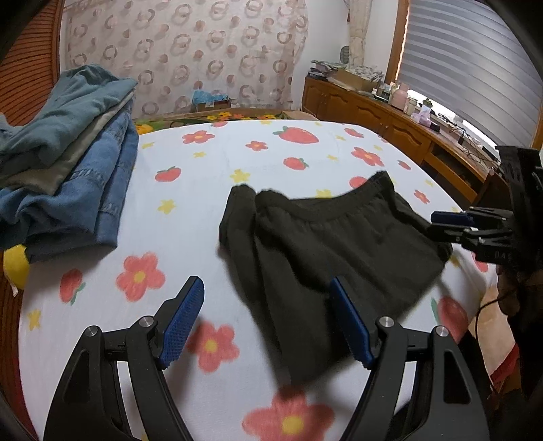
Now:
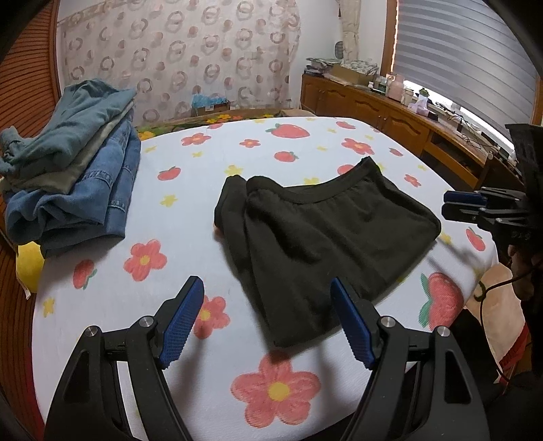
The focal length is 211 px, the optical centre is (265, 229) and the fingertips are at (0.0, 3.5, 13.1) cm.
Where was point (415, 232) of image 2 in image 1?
[429, 256]
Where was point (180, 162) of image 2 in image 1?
[181, 162]
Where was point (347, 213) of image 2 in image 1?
[361, 234]
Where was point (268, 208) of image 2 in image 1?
[279, 231]
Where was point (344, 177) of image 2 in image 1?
[357, 191]
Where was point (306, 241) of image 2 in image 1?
[321, 265]
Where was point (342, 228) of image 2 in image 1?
[355, 248]
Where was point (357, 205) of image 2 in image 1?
[371, 225]
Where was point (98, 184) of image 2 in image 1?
[88, 185]
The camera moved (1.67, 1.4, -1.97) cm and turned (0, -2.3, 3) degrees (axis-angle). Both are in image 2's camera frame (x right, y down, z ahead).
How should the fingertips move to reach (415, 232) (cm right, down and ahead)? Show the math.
In image 1: (429, 256)
Lens distortion: too large to triangulate
Depth ≈ 17.0 cm
Right of the camera ≈ 14.8 cm
Down from the camera ≈ 0.3 cm
Offset = (right, down, depth) - fingertips = (14.8, 0.3, 17.0) - (0.0, 3.5, 13.1) = (14.8, -3.2, 3.9) cm
Between the fingers? no
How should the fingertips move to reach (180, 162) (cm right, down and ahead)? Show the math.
In image 1: (181, 162)
Lens distortion: small
Corrected for the turn = (181, 162) rotated by (0, 2.3, -3) degrees = (187, 167)
Parallax in x = 187 - 180 = 7 px, too small to triangulate
Depth ≈ 26.5 cm
Right of the camera ≈ -11.8 cm
Down from the camera ≈ -9.3 cm
Offset = (right, down, depth) - fingertips = (-11.8, -9.3, 26.5) - (0.0, 3.5, 13.1) = (-11.8, -12.8, 13.4) cm
Between the fingers? no
